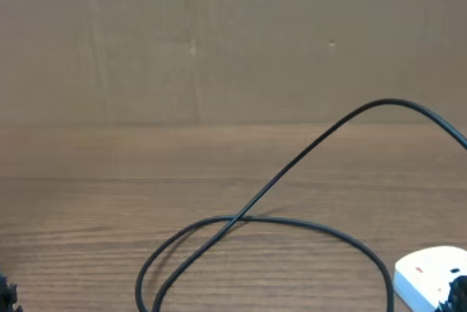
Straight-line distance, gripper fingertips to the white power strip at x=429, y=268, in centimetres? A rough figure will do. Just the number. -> 27
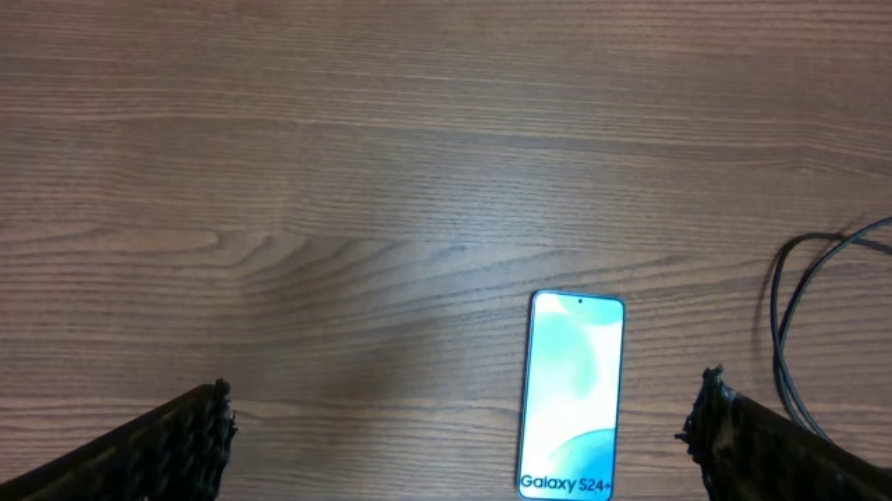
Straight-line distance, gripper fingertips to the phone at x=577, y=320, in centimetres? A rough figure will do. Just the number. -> 28
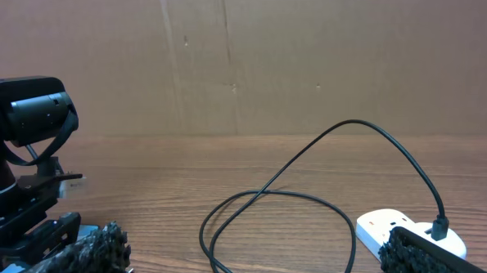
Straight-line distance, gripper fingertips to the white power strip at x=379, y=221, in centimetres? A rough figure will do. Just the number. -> 27
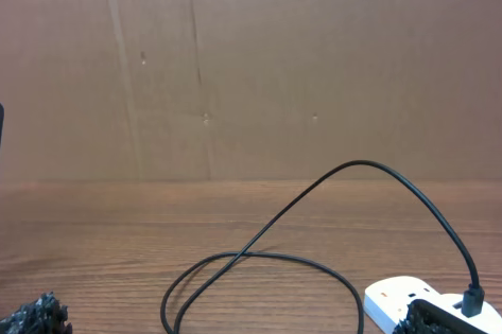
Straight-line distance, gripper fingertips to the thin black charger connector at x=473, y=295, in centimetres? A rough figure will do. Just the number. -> 22
